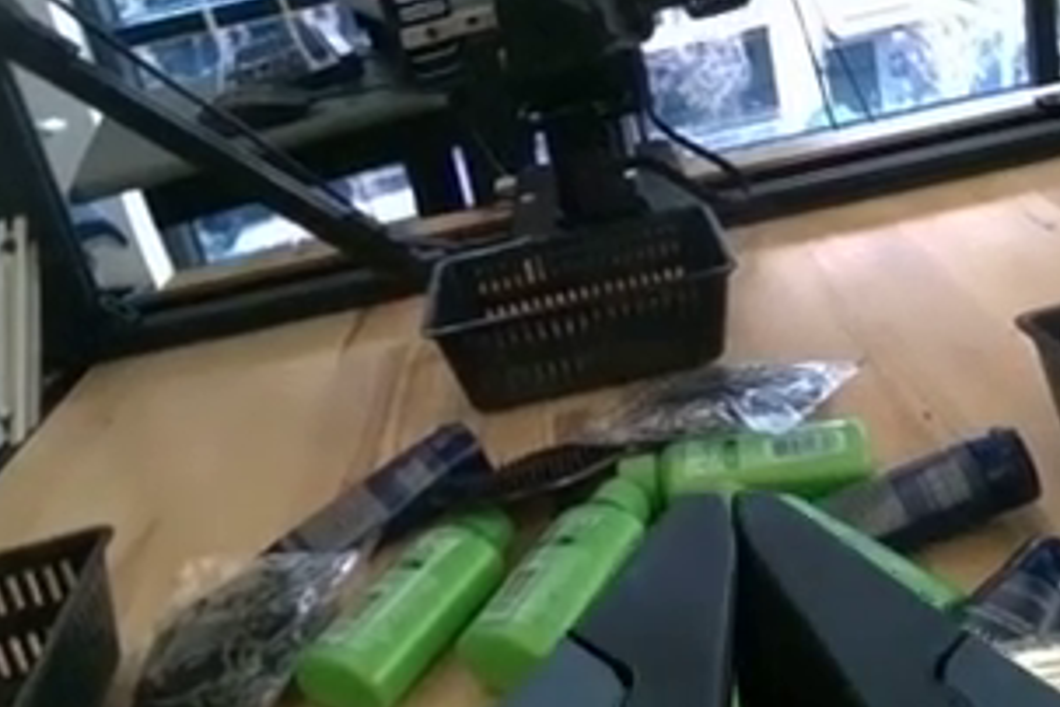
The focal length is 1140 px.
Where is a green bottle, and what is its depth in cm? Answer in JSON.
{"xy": [383, 645], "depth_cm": 37.2}
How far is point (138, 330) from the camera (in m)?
0.758
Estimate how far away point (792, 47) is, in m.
3.547
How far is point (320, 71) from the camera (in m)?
1.154
